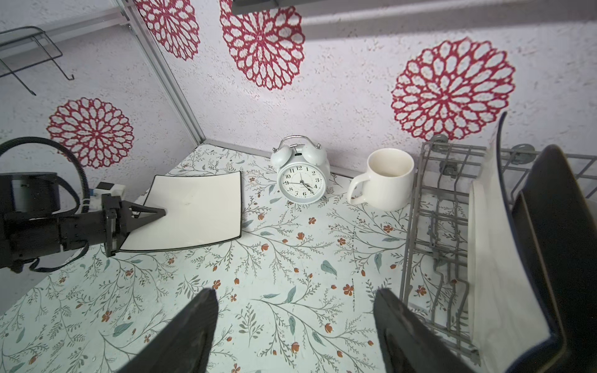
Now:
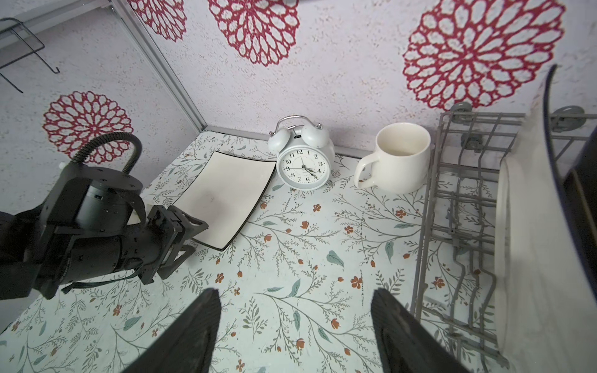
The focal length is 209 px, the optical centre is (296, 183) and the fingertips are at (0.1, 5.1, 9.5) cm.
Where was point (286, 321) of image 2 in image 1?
[281, 326]
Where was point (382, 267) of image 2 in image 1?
[371, 276]
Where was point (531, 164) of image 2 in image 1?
[489, 188]
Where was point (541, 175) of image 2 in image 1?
[496, 198]
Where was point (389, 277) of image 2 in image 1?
[378, 285]
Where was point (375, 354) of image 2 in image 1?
[365, 356]
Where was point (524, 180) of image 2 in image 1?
[485, 202]
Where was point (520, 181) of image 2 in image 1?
[483, 202]
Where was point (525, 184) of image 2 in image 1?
[486, 205]
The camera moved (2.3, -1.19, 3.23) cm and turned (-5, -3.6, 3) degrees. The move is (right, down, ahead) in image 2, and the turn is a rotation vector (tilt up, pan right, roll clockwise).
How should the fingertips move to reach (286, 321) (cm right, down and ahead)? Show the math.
In image 1: (281, 326)
Lens distortion: small
With the camera's turn undone = (281, 326) rotated by (5, 3.6, -3) degrees = (301, 301)
Disparity in y = 301 - 321 = -20 px
Pixels from centre = 301 - 183 = 118 px
Depth = (focal length * move down - pixels from centre * move ahead) / disparity = (209 * (-1.19) - 118 * 3.23) / (-20) = (-248.71 - 381.14) / (-20) = -629.85 / (-20) = 31.5 cm
Right of the camera: about -1.5 cm
Down from the camera: about 19.5 cm
Offset = (right, down, depth) - fingertips = (-1.5, 19.5, 31.5) - (0.1, 5.1, 9.5) = (-1.6, 14.4, 22.0) cm
Between the fingers? no
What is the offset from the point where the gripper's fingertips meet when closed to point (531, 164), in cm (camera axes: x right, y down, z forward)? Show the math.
In image 1: (489, 188)
Lens distortion: small
With the camera's turn undone = (489, 188) rotated by (5, 3.6, -3) degrees = (515, 158)
Disparity in x = 515 - 531 = -16 px
Pixels from centre = 515 - 296 = 219 px
Depth = (focal length * move right - pixels from centre * move ahead) / disparity = (209 * 2.3 - 219 * 3.23) / (-16) = (480.7 - 707.37) / (-16) = -226.67 / (-16) = 14.2 cm
Right of the camera = (x - centre x) * depth / focal length = (531 - 296) * 14.2 / 209 = 16.0 cm
Down from the camera = (y - centre y) * depth / focal length = (164 - 183) * 14.2 / 209 = -1.3 cm
Offset = (right, down, depth) - fingertips = (16.0, -1.3, 14.2) - (0.1, 5.1, 9.5) = (15.9, -6.4, 4.7) cm
Between the fingers? no
